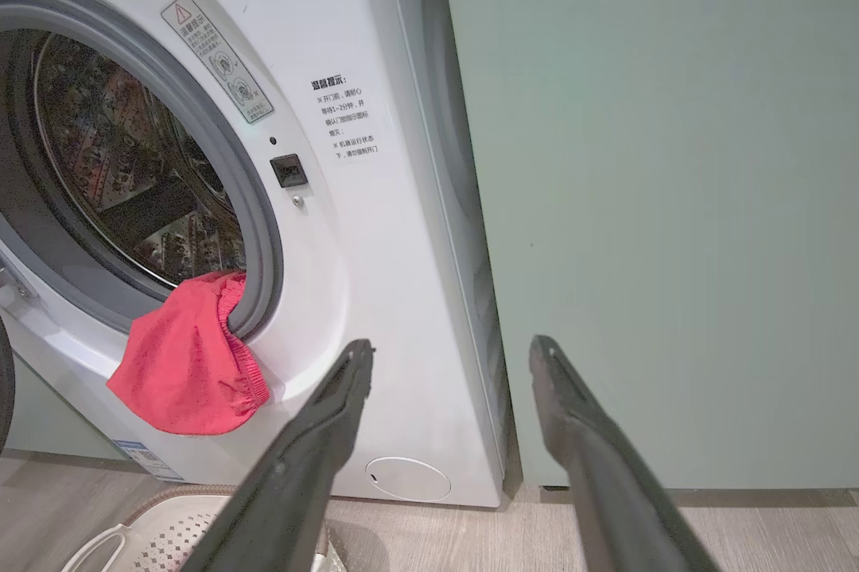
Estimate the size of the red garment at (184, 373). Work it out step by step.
Physical size ≈ 15.3 cm
Opposite edges: (168, 295), (198, 434)
Size in the image = √((198 - 168)² + (434 - 295)²) = 142 px
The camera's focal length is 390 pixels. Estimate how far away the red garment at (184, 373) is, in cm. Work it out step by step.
Distance = focal length · physical size / size in the image = 390 · 15.3 / 142 = 42.0 cm
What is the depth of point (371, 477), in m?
0.513
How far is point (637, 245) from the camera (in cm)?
26.9
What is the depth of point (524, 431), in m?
0.407
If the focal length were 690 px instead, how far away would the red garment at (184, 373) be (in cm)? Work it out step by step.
Distance = focal length · physical size / size in the image = 690 · 15.3 / 142 = 74.3 cm
